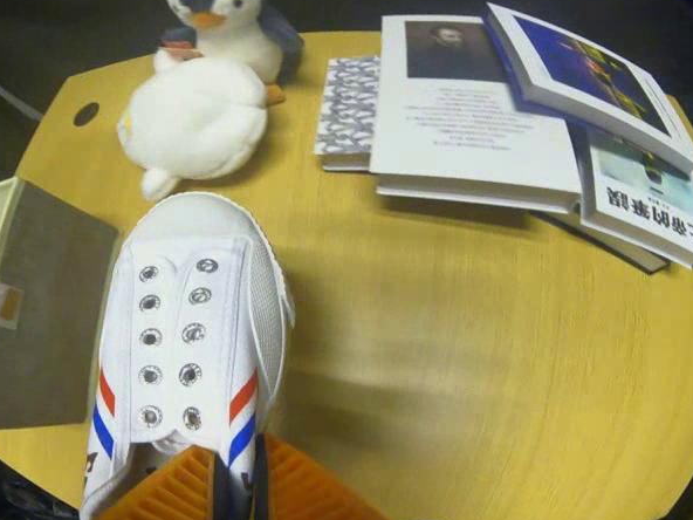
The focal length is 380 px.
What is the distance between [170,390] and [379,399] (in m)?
0.24

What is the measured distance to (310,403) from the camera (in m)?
0.33

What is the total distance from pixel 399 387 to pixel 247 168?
1.031 ft

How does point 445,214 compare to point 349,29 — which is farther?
point 349,29

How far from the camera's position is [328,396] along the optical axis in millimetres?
332

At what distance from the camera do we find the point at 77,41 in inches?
20.44

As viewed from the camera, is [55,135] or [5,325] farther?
[55,135]

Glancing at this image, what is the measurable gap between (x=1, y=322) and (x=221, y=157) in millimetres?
276

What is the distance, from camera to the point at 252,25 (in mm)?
332

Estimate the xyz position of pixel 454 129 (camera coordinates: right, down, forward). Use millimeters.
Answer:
(96, -124, 299)

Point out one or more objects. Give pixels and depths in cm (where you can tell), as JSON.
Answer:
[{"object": "storage box", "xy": [8, 320], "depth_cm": 23.2}, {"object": "plush penguin", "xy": [213, 74], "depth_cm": 33.1}, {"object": "white shoe", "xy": [191, 320]}, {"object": "wooden table", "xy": [477, 365], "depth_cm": 32.4}]

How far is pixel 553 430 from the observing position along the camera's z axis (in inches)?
11.51

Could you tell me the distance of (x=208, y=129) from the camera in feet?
1.11

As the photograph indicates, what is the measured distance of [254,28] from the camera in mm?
339

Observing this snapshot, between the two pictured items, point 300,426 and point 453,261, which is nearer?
point 300,426

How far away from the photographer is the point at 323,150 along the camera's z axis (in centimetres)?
37.0

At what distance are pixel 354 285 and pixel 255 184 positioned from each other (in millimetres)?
172

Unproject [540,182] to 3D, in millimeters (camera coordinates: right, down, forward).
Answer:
(154, -69, 267)
